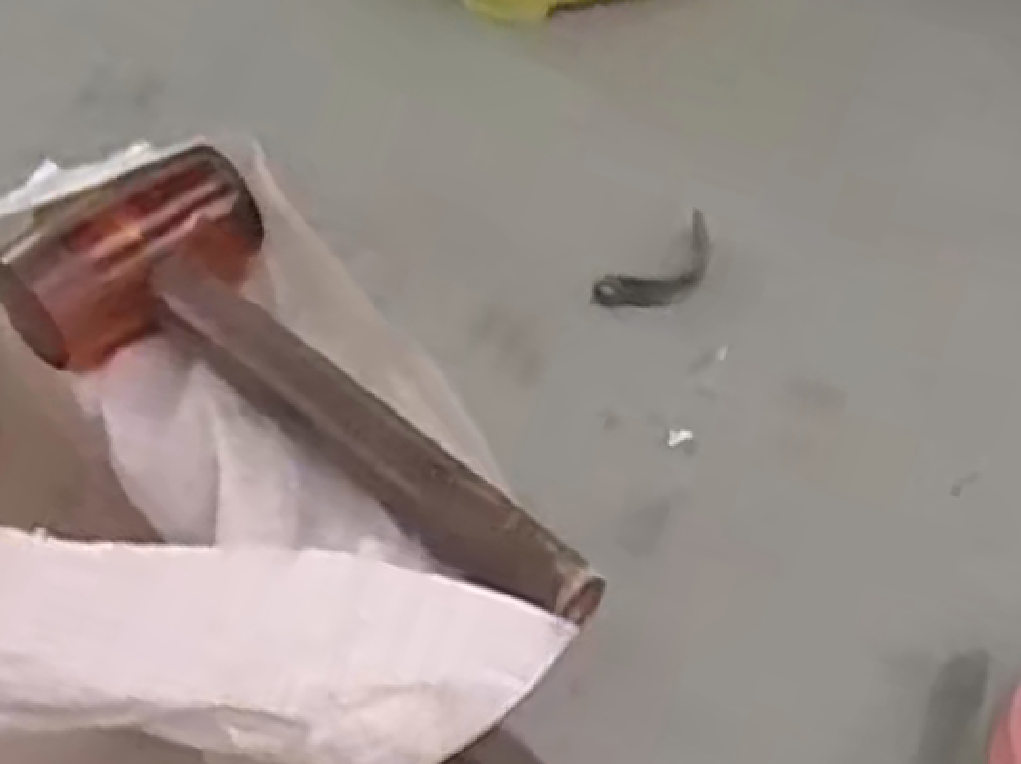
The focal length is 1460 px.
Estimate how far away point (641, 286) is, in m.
0.628
